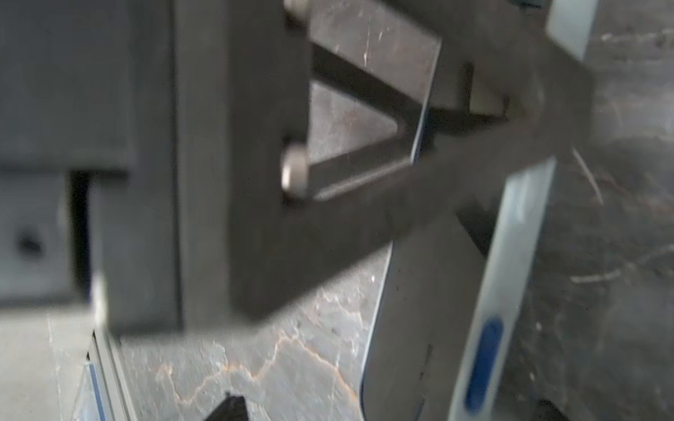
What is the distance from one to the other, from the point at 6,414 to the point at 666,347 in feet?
2.17

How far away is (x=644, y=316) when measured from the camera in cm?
9.0

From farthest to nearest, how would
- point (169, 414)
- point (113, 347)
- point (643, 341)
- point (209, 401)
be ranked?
point (113, 347), point (169, 414), point (209, 401), point (643, 341)

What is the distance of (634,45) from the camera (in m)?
0.10

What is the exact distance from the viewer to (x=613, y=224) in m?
0.10

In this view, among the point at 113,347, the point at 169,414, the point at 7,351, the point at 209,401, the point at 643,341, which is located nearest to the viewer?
the point at 643,341

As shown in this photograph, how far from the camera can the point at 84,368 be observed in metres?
0.53

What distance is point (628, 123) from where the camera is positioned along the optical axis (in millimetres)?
98

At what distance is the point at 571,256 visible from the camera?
0.11 metres

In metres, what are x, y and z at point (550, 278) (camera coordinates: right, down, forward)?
(0.068, 0.020, 0.110)

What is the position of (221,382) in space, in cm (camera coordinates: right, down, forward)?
(-7.2, 10.5, 26.0)

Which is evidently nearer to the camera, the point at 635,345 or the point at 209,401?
the point at 635,345

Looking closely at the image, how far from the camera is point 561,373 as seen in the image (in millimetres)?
105

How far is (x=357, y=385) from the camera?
168 mm

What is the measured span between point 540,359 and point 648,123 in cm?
7.3

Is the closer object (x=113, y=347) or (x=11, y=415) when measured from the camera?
(x=113, y=347)

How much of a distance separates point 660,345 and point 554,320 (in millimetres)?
27

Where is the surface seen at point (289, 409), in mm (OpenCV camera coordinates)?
(-22, 97, 202)

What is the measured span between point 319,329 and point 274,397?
5.2 cm

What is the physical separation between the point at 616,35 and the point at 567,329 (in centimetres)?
8.6

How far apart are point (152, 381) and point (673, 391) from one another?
1.218 ft

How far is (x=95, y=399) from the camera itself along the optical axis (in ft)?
1.54
